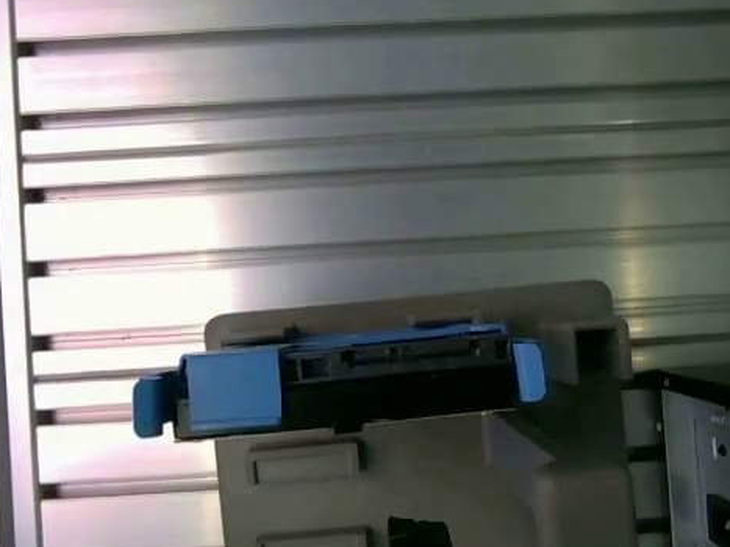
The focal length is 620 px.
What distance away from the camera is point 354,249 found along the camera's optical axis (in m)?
0.335

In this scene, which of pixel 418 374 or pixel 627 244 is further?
pixel 627 244

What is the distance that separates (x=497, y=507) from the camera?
319 mm

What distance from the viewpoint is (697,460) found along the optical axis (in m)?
0.311

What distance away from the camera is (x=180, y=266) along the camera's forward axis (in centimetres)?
33.5

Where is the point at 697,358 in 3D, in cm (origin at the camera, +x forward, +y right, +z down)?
(33.1, 18.3, 4.7)

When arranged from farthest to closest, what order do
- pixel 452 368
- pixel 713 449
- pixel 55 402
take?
pixel 55 402 → pixel 713 449 → pixel 452 368

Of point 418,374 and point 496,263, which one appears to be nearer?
point 418,374

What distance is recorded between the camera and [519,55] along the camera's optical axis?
1.116 feet

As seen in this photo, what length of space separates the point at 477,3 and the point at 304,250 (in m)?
0.165

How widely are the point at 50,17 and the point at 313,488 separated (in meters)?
0.289

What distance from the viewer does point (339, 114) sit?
33.9 cm

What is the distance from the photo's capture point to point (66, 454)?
32.9cm

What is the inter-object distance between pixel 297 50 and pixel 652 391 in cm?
26.7

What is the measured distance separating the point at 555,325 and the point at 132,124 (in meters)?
0.247

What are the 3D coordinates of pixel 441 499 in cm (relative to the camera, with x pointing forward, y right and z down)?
(31.9, 4.0, 11.9)

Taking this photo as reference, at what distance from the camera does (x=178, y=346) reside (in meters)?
0.332

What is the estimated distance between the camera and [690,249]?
1.097ft

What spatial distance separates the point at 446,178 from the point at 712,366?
17.9cm

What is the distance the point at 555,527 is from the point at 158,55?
0.993 feet

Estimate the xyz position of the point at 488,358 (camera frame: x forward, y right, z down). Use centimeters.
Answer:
(17.8, 3.6, 2.5)

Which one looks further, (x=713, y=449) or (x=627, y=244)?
(x=627, y=244)

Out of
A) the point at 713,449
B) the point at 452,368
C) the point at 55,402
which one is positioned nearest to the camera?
the point at 452,368
